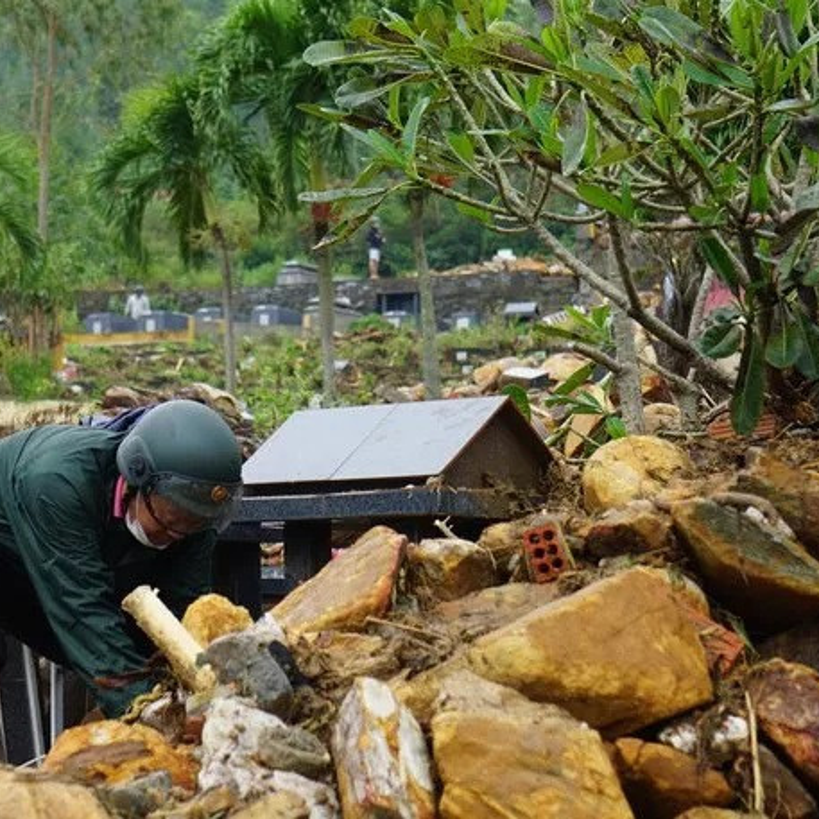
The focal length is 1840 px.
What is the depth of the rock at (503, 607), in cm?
429.3
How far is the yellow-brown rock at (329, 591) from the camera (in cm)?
435.9
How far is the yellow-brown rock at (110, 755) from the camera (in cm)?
378.5
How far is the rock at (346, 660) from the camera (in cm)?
393.9
